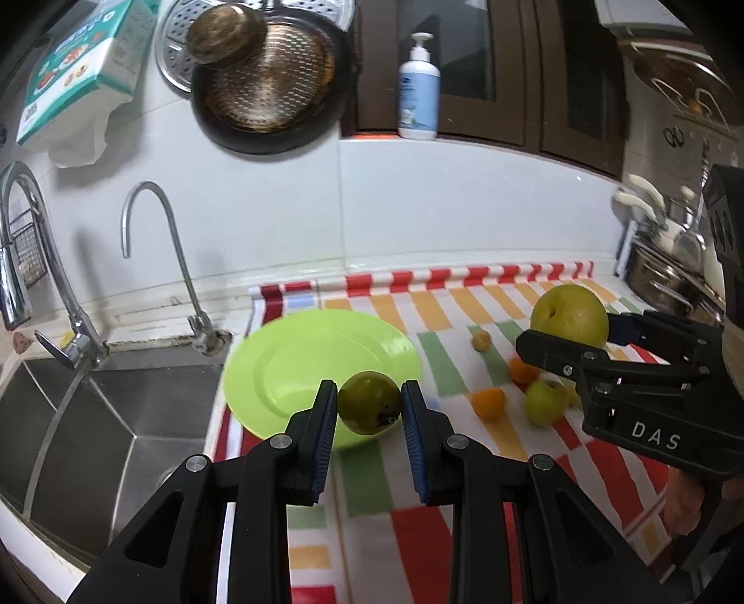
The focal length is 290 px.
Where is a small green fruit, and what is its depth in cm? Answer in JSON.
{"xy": [369, 403], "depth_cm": 11.0}
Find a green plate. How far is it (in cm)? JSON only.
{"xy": [297, 366], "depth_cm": 32.4}
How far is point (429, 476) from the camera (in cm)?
6.5
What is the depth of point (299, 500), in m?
0.062
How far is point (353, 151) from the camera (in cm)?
35.5
